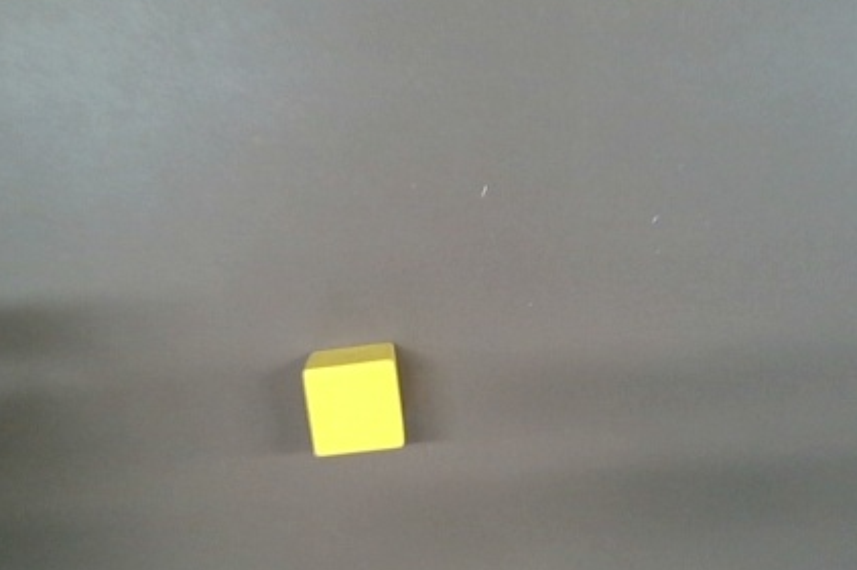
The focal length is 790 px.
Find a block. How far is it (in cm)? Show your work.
Location: (354, 400)
Endpoints: (306, 405), (401, 395)
Size in the image = √((401 - 306)² + (405 - 395)²) = 96 px
True size ≈ 5.1 cm
Distance from the camera = focal length × true size / size in the image = 790 × 5.1 / 96 = 42.0 cm
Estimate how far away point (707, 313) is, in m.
0.453
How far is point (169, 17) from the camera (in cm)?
42.6
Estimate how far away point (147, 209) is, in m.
0.449
